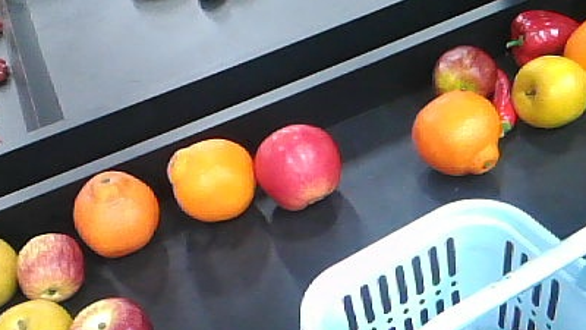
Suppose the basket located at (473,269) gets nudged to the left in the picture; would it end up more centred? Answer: Yes.
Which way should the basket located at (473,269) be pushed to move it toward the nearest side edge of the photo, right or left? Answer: Right.
